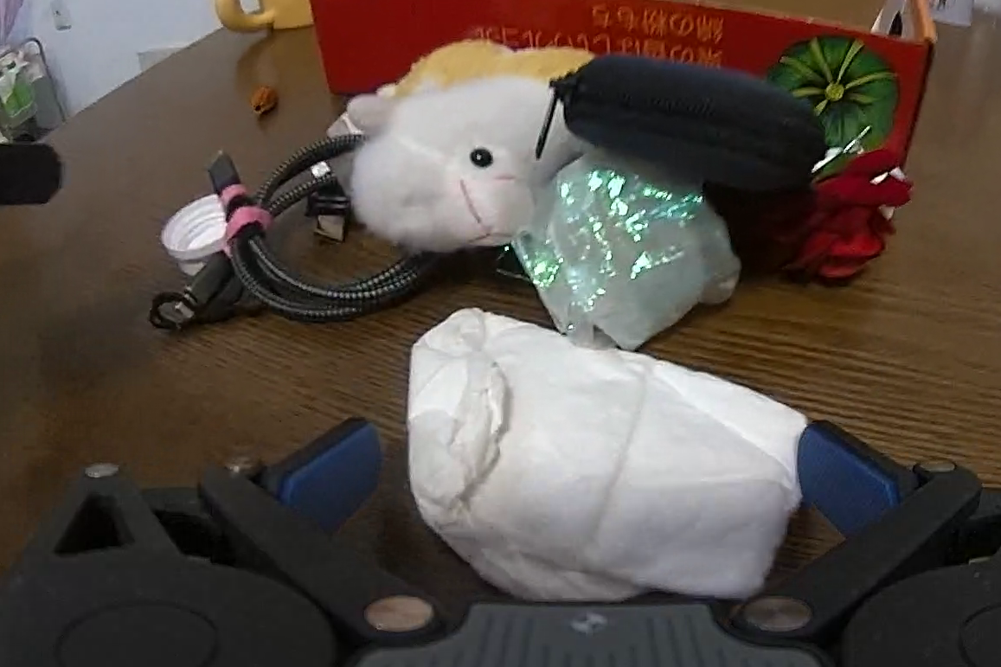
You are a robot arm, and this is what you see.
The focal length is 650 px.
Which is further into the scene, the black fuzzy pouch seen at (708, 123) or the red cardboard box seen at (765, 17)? the red cardboard box
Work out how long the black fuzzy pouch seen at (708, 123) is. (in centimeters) ~7.2 centimeters
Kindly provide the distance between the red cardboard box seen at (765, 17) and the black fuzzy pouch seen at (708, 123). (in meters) ~0.120 meters
